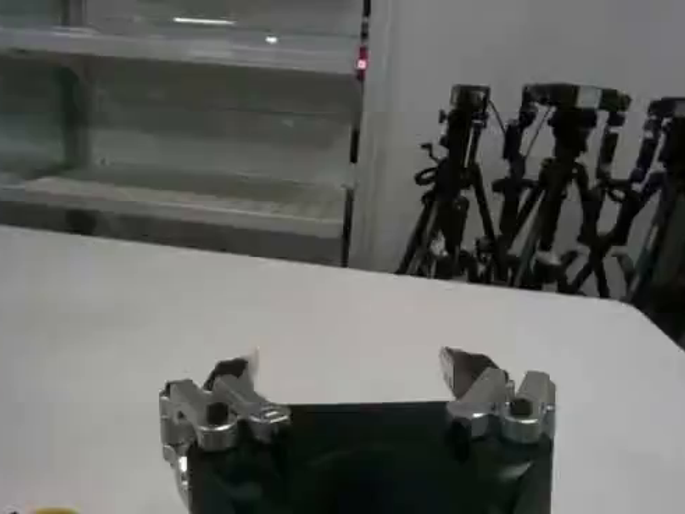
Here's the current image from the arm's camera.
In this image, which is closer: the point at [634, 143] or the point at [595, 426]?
the point at [595, 426]
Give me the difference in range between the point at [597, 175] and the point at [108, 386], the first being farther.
~0.85 meters
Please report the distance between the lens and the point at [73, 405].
~0.33 meters
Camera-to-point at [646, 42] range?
~1.39 meters
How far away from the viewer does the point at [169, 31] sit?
~1.37 meters
